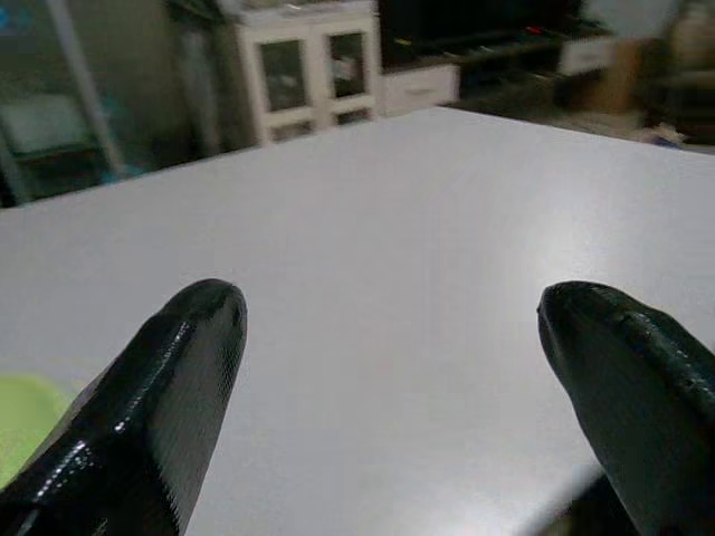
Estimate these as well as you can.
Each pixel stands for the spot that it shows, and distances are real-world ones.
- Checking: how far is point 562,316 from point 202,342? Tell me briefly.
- Close to 68 mm.
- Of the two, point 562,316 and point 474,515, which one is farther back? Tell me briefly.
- Point 474,515, I'd say.
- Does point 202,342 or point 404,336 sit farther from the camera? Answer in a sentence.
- The more distant is point 404,336.
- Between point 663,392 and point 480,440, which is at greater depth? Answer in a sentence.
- I'd go with point 480,440.
